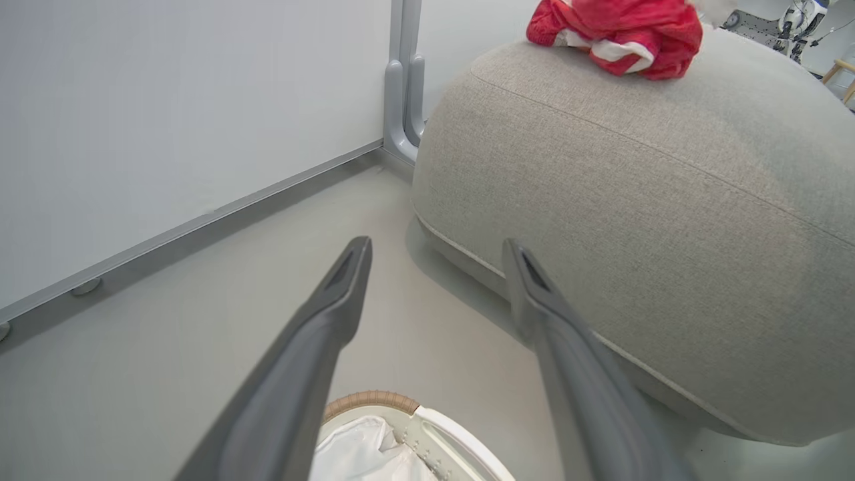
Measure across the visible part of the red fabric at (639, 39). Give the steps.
Real span ≈ 17.8 cm
Opposite edges: (529, 39), (701, 39)
Span in the image = 701 − 529 = 172 px
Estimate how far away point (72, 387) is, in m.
0.359
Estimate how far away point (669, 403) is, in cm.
39.6
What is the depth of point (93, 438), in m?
0.329
